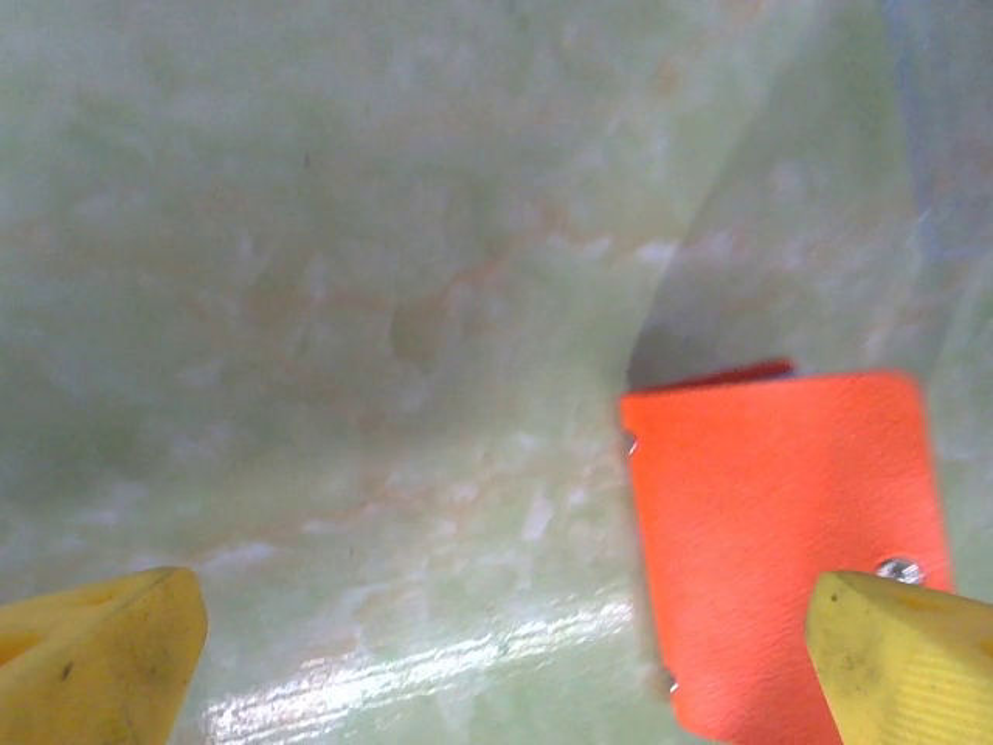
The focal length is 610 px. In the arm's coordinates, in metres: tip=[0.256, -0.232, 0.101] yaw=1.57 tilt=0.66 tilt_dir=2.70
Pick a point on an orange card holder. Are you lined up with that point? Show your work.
Orange card holder: pixel (778, 481)
Going straight down, the gripper lands at: (414, 498)
Gap right in the picture ≈ 0.087 m
Gap up in the picture ≈ 0.007 m
Picture right, in the arm's axes = (cos(yaw), sin(yaw)) = (cos(1.57), sin(1.57)) = (0.001, 1.000)
Picture up, in the arm's axes = (-sin(yaw), cos(yaw)) = (-1.000, 0.001)
Move = gap right × picture right + gap up × picture up = 0.087 × (0.001, 1.000) + 0.007 × (-1.000, 0.001) = (-0.007, 0.087) m
Goal = tip + move = (0.256, -0.232) + (-0.007, 0.087) = (0.249, -0.145) m
Distance to move = √((-0.007)² + 0.087²) = 0.087 m
Lined up (within 0.02 m)? 0.087 ≥ 0.02, so no
